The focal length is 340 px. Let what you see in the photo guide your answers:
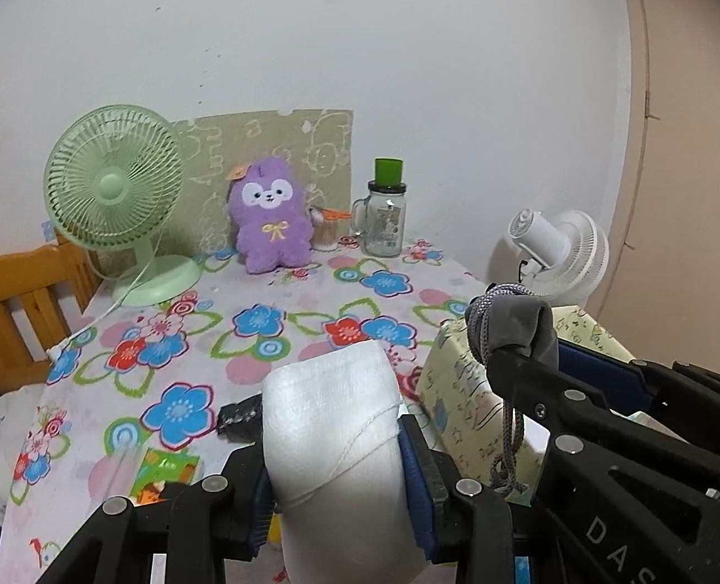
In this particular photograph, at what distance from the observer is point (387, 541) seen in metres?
0.08

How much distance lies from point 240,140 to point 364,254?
1.109 feet

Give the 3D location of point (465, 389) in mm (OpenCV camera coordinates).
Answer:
(81, 72, 243)

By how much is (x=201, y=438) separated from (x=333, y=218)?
0.45 meters

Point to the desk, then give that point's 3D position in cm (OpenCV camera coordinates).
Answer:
(279, 301), at (-12.0, 1.3, 50.5)

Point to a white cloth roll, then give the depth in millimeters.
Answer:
(335, 433), 89 millimeters

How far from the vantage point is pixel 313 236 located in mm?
667

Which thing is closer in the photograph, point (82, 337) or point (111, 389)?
point (111, 389)

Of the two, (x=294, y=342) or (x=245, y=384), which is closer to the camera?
(x=245, y=384)

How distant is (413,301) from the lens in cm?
52.1

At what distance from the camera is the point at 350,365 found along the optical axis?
106 millimetres

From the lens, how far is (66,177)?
0.32 m

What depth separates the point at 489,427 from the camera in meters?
0.21

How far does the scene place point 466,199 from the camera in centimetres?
84.0

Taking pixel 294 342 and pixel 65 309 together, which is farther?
pixel 65 309

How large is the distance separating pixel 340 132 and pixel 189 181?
0.32m

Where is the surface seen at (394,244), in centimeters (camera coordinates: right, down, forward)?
(6.7, -9.3, 65.2)

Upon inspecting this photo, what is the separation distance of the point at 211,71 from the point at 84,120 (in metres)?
0.29

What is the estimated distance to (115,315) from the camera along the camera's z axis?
0.45 metres
